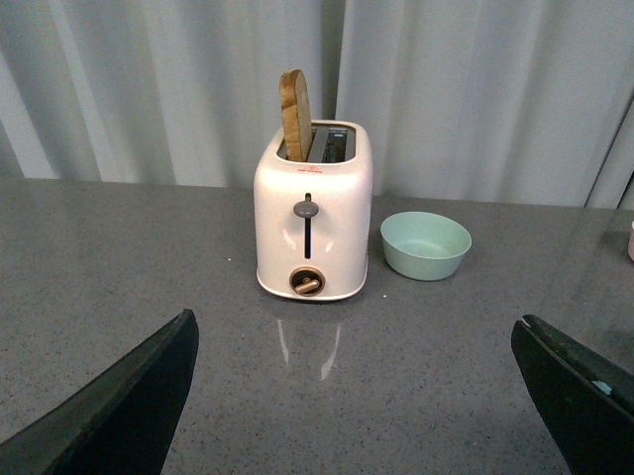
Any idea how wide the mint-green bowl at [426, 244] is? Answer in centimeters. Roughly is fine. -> Just about 12cm.
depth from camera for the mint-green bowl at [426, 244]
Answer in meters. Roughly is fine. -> Its depth is about 0.58m.
